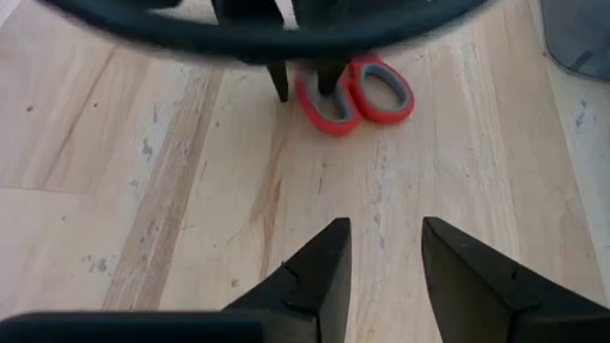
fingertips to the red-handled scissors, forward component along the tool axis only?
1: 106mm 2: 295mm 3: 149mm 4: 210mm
3: 149mm
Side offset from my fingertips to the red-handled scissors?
left by 18mm
